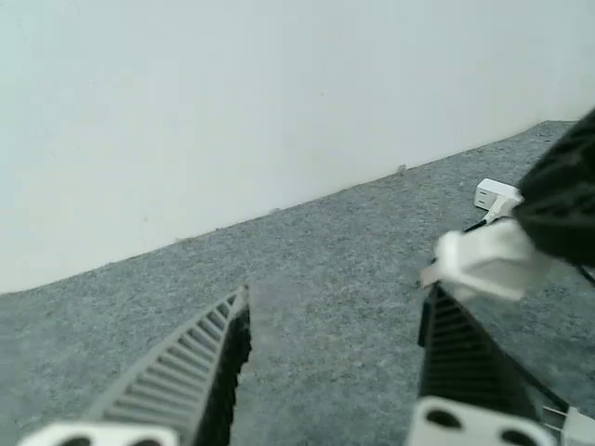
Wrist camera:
depth reading for the spot at column 536, row 364: 0.302 m.
depth reading for the spot at column 504, row 91: 0.589 m.
depth reading for the spot at column 404, row 118: 0.535 m.
depth reading for the spot at column 495, row 21: 0.526 m.
depth reading for the spot at column 561, row 395: 0.280 m.
depth reading for the spot at column 413, row 294: 0.369 m.
depth reading for the spot at column 231, row 234: 0.460 m.
